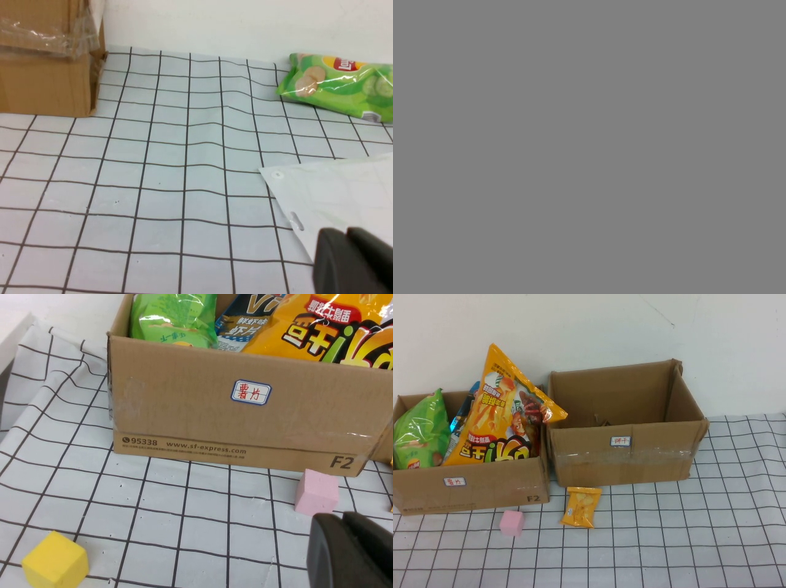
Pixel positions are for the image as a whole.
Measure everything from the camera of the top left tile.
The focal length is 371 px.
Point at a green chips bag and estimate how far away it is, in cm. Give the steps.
Pixel: (340, 83)
Edges: (334, 111), (341, 58)
Span in pixels = sqrt((341 - 334)^2 + (111 - 58)^2) = 53 px
True span: about 7.3 cm
Distance = focal length * true span / span in pixels = 371 * 7.3 / 53 = 51.1 cm
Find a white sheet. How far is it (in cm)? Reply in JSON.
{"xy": [344, 197], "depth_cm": 40.7}
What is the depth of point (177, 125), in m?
0.45
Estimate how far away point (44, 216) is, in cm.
33.0
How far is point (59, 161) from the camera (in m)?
0.38
